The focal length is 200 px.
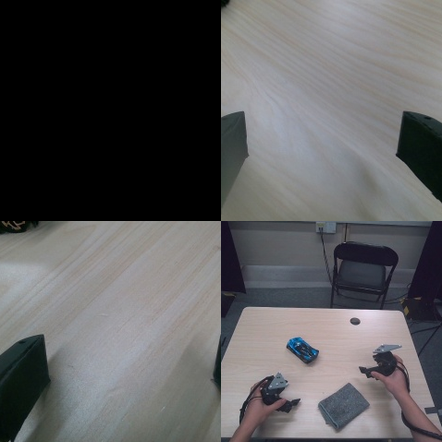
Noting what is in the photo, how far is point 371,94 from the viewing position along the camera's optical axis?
168 millimetres

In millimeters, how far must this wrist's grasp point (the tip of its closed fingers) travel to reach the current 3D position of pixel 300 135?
39

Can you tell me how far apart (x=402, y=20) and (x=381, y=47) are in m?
0.046

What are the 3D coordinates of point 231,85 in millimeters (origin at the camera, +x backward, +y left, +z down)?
(-162, 86, -22)

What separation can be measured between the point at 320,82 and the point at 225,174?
11.4 cm

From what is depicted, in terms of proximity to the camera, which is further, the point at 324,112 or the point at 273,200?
the point at 324,112

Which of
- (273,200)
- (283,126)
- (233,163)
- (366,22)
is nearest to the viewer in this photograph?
(233,163)

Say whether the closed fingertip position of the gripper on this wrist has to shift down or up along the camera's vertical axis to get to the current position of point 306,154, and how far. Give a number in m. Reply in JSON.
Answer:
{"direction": "down", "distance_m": 0.024}

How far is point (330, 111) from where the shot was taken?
158mm

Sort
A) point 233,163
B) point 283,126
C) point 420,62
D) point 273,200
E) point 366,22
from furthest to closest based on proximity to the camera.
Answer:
point 366,22, point 420,62, point 283,126, point 273,200, point 233,163

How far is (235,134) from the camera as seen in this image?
8.1 cm

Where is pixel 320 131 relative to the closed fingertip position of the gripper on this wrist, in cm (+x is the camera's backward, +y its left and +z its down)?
(-3.7, 0.2, 0.9)

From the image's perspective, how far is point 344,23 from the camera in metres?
0.207

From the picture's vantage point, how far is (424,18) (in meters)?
0.217

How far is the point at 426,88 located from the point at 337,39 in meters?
0.090

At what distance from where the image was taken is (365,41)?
0.196m

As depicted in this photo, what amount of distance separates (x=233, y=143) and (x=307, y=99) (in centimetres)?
8.8

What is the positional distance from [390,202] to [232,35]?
0.657 ft

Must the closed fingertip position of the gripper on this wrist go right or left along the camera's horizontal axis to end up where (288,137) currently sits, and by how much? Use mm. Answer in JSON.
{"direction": "left", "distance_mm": 25}

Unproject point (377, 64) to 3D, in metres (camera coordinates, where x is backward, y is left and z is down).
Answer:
(-0.184, -0.039, -0.041)

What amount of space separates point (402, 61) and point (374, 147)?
0.285ft

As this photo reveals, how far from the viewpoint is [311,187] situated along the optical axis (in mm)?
130

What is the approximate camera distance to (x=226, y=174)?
0.240 ft

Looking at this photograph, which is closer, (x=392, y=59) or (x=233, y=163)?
(x=233, y=163)

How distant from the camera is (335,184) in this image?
5.21 inches

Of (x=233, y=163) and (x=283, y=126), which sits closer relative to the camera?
(x=233, y=163)

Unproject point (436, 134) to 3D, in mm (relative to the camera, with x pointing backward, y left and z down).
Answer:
(-80, -39, 9)
